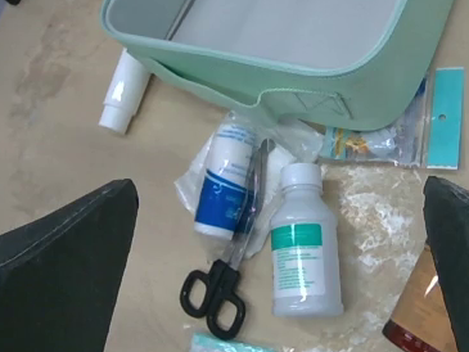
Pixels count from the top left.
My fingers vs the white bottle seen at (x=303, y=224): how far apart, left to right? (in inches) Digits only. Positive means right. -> +0.6
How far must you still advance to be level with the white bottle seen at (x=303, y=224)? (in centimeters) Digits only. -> 7.9
